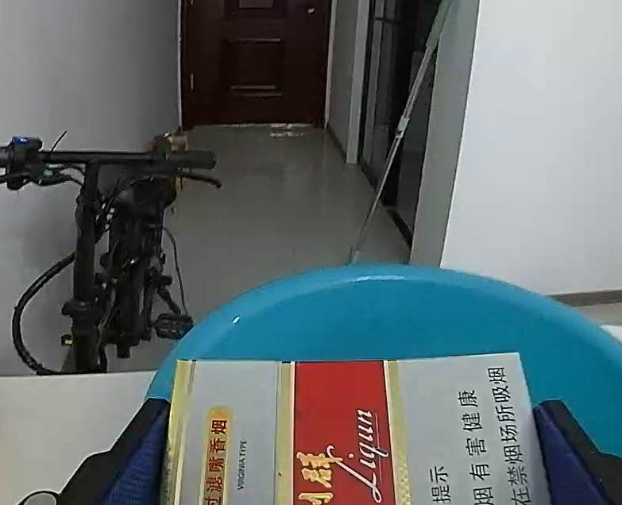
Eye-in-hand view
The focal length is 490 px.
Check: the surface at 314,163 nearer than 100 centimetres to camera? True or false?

False.

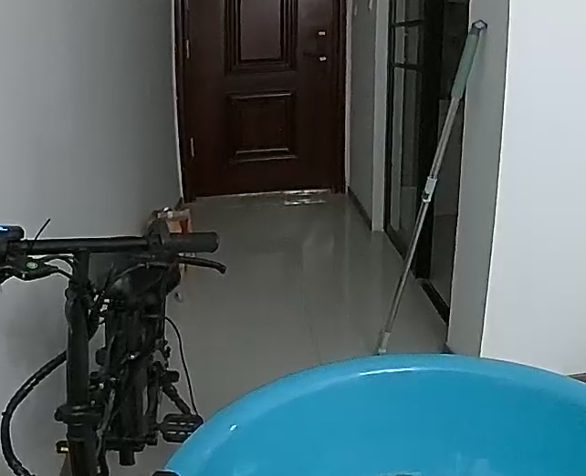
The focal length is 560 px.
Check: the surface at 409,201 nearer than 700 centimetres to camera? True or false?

True.

